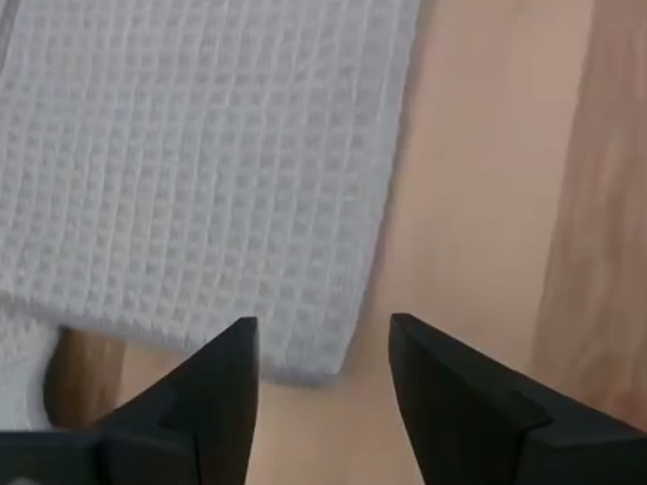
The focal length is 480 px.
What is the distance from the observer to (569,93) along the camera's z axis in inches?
5.62

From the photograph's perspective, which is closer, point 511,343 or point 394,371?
point 394,371

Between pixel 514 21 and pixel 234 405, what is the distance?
136 mm

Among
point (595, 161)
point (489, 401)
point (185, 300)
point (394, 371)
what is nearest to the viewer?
point (489, 401)

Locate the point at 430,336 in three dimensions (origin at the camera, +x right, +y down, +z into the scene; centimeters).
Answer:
(2.0, 1.8, 9.4)

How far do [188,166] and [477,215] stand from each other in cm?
9.7

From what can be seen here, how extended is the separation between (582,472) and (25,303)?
0.189 metres

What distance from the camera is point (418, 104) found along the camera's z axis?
0.152 m

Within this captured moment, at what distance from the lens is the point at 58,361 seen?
0.570 feet

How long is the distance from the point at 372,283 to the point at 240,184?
0.055 m

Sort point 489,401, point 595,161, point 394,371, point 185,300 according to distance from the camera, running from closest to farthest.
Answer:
point 489,401 → point 394,371 → point 595,161 → point 185,300

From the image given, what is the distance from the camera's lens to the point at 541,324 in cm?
14.0

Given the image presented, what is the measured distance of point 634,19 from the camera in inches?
5.55

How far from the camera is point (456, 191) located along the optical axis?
147mm

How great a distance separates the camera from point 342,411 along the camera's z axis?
0.149 m

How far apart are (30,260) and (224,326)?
86mm

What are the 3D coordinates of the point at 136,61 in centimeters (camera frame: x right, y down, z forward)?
(-7.1, -6.9, 17.6)

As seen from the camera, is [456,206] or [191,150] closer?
[456,206]

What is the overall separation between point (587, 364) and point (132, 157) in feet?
0.528

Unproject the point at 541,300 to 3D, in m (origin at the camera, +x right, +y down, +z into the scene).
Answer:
(0.061, 0.016, 0.140)

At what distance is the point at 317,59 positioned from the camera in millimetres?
160

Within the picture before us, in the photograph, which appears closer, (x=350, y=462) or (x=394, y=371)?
(x=394, y=371)

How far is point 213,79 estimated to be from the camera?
168 millimetres
